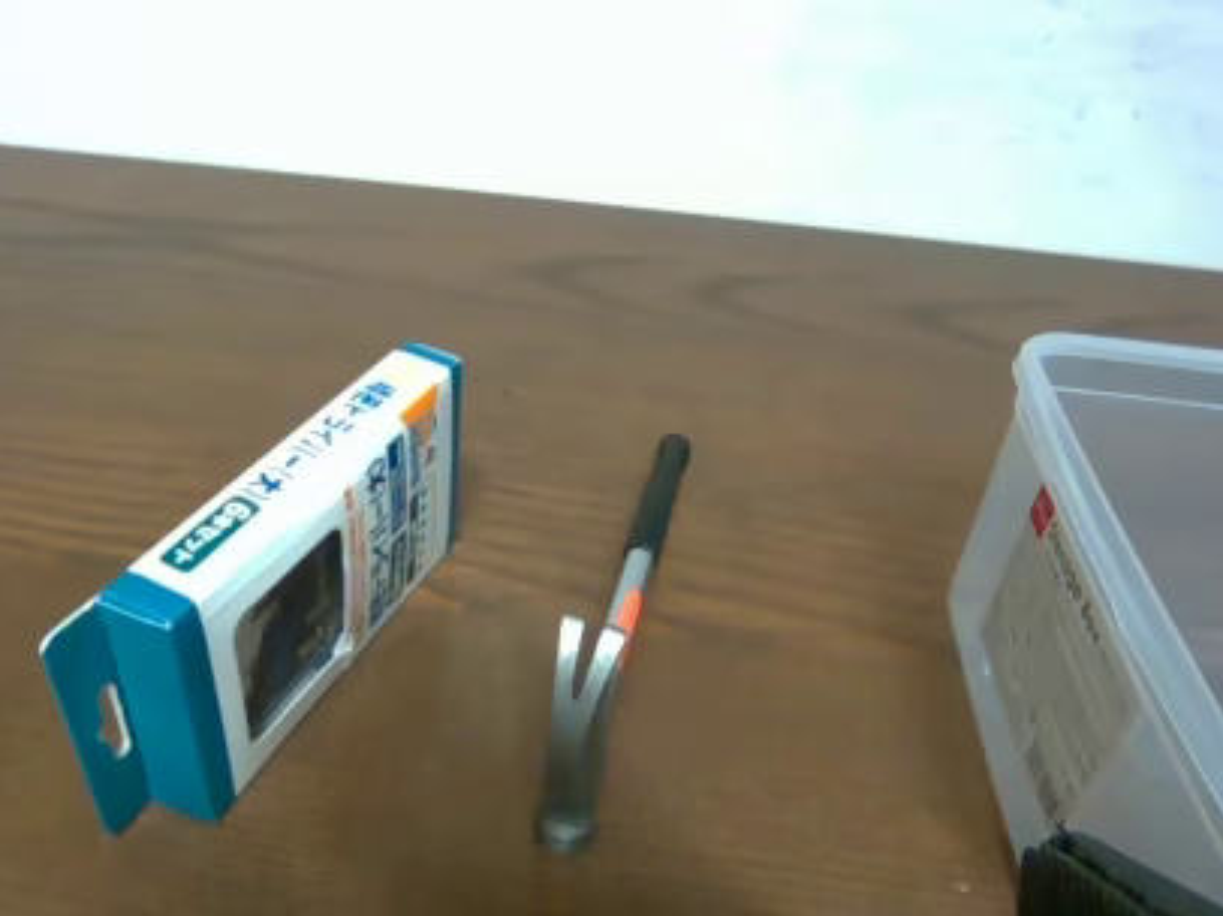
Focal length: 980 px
In the real world, how long is the box at column 197, row 661? I need it in mm.
about 146mm
Where along the depth axis is the box at column 197, row 661, counting from the camera? I need it in mm.
about 226mm
